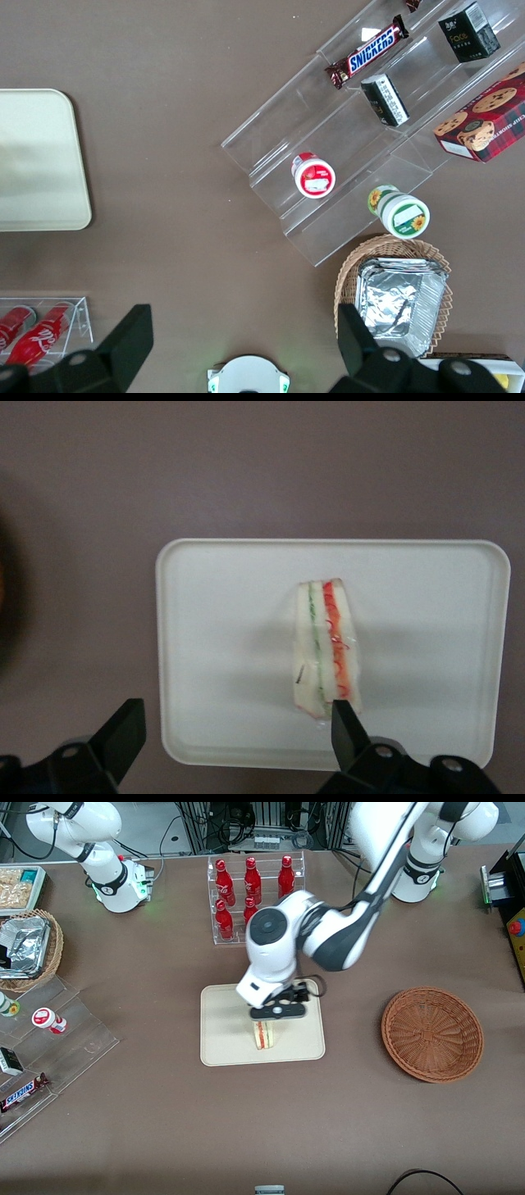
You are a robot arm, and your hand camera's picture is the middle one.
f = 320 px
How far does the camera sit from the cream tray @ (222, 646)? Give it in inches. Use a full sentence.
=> From where the picture was taken, the cream tray @ (222, 646) is about 14.4 inches away.
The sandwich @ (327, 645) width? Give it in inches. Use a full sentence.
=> A gripper closing on the sandwich @ (327, 645) needs an opening of about 2.6 inches.
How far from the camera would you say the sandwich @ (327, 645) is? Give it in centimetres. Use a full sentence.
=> Looking through the camera, the sandwich @ (327, 645) is about 31.8 centimetres away.
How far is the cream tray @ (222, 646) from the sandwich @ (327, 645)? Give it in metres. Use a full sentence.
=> In the real scene, the cream tray @ (222, 646) and the sandwich @ (327, 645) are separated by 0.122 metres, point to point.
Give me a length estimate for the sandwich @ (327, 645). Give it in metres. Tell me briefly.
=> In real life, the sandwich @ (327, 645) is about 0.143 metres long.
